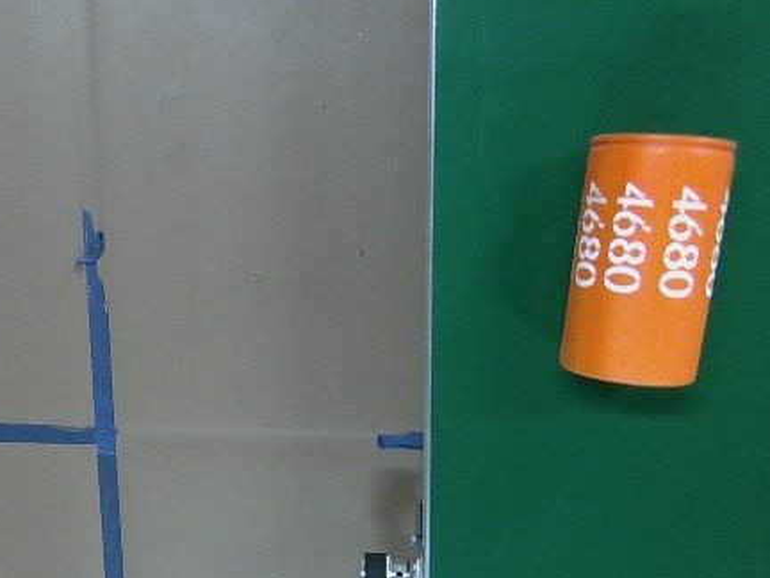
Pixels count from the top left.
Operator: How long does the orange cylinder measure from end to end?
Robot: Roughly 8.3 cm.
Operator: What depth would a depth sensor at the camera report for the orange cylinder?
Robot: Roughly 26.9 cm.
